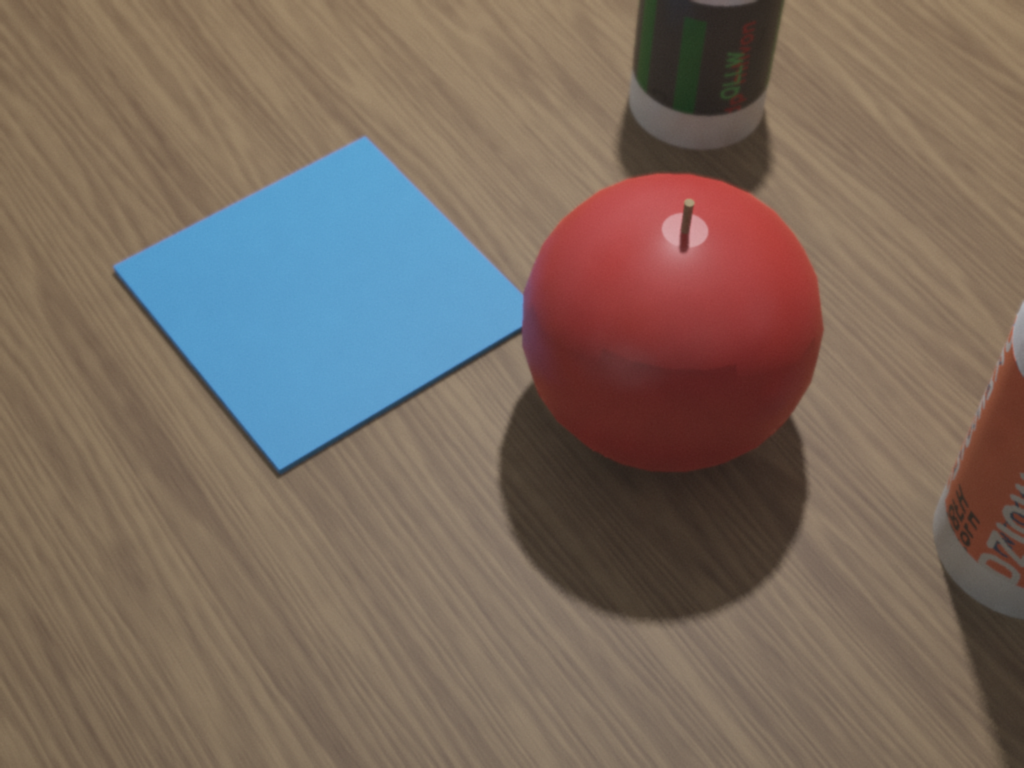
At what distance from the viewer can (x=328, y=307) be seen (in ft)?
1.613

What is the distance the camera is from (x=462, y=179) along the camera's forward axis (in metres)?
0.528

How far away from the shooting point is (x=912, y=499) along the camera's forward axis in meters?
0.458

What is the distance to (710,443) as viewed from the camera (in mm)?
423

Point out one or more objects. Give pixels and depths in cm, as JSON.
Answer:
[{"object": "tile", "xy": [324, 301], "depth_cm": 49.3}]

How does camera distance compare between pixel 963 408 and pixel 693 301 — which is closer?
pixel 693 301

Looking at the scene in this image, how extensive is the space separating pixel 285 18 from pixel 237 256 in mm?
112

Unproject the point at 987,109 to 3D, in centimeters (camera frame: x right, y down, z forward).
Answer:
(15.9, -9.2, 55.1)

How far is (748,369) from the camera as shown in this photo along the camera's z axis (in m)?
0.411

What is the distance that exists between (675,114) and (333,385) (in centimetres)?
14.6

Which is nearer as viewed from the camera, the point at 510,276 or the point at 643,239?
the point at 643,239

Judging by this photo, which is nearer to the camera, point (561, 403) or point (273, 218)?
point (561, 403)

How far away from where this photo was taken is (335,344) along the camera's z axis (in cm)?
48.3

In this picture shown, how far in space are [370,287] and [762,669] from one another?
0.541 ft

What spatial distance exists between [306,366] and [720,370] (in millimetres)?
132

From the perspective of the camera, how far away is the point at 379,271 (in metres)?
0.500

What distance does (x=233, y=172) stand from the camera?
52.8 centimetres

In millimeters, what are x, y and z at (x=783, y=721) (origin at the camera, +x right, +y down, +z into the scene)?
(69, 86, 417)
